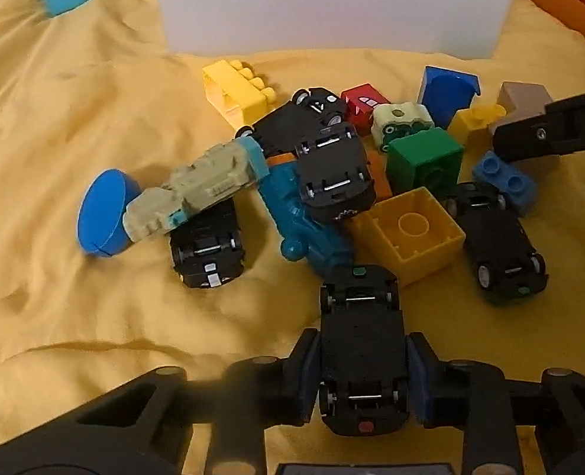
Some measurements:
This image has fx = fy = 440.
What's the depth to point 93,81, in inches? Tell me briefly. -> About 9.9 inches.
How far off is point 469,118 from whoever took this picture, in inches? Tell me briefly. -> About 8.7 inches from the camera.
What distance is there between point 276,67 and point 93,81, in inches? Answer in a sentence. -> That's roughly 4.7 inches.
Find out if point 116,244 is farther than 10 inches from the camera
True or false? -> False.
